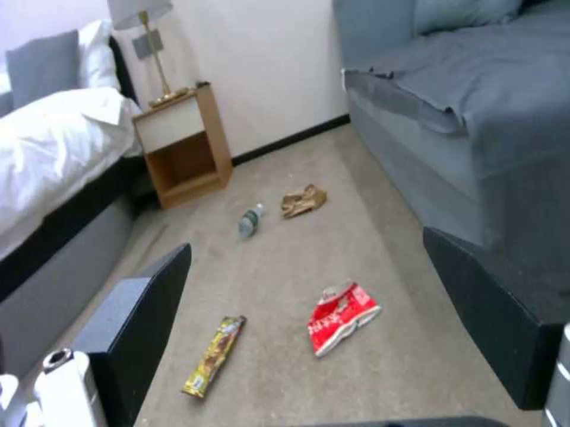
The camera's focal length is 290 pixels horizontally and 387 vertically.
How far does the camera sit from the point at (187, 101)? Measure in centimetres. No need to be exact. 157 centimetres
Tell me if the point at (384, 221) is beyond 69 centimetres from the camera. yes
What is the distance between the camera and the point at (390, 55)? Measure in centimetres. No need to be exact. 117 centimetres
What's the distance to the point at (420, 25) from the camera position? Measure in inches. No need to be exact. 57 inches
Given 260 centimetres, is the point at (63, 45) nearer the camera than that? yes
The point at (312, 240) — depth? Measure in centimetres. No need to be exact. 97 centimetres
